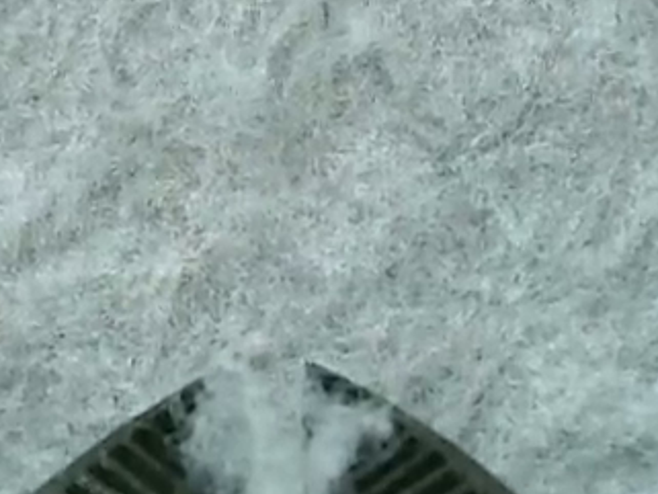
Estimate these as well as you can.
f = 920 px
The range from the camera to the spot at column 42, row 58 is 179 millimetres.
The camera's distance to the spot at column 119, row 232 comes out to 167 millimetres.
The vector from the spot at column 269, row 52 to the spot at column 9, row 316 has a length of 68 millimetres.
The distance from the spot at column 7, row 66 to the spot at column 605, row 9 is 113 millimetres.
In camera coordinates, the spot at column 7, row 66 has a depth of 180 millimetres.
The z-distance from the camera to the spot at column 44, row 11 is 182 millimetres.
